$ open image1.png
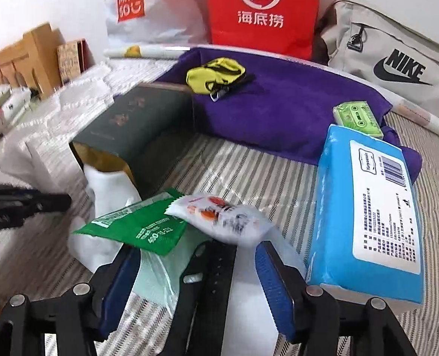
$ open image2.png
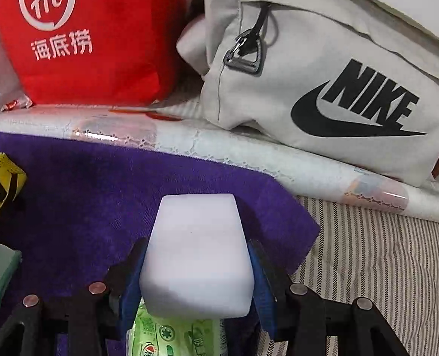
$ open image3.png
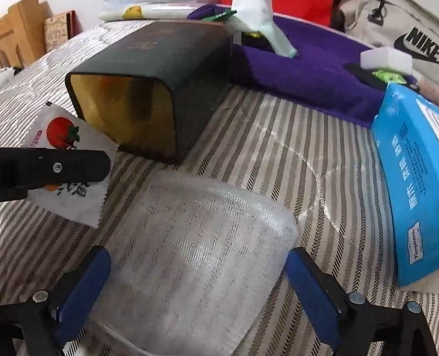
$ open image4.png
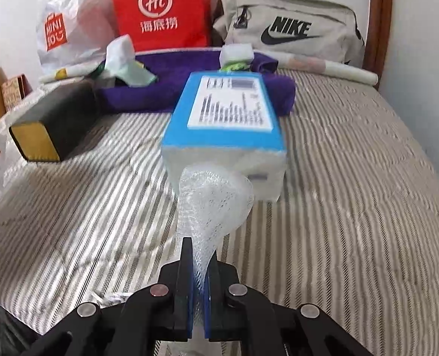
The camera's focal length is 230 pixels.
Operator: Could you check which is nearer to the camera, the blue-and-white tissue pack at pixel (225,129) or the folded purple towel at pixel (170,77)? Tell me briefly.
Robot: The blue-and-white tissue pack is closest.
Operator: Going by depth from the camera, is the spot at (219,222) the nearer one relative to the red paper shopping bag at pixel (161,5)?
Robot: yes
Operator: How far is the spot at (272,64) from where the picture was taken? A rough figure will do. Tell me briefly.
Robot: 15 inches.
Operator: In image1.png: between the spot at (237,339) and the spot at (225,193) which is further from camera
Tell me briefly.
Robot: The spot at (225,193), it's more distant.
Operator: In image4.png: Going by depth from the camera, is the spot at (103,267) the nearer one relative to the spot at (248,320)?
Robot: no
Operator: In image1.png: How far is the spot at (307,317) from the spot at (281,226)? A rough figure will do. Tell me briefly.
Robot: ~5 inches
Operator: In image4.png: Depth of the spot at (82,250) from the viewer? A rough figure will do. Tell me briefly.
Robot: I'd estimate 6 inches.
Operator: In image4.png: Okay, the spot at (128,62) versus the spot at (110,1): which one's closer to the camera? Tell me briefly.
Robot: Closer: the spot at (128,62)
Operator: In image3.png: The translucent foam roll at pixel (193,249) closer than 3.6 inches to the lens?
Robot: no
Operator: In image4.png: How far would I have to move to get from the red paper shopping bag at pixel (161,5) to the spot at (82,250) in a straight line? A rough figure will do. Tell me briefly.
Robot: roughly 21 inches
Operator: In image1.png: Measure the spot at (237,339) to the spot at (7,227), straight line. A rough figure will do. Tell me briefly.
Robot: I get 7 inches.
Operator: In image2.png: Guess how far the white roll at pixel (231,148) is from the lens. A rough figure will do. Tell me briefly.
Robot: I'd say 7 inches.
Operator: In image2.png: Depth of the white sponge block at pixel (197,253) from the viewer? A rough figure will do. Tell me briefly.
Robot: It's about 4 inches away.
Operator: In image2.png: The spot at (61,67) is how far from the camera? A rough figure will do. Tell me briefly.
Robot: That's 8 inches.
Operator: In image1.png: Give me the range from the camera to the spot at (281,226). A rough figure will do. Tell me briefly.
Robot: Maybe 8 inches.
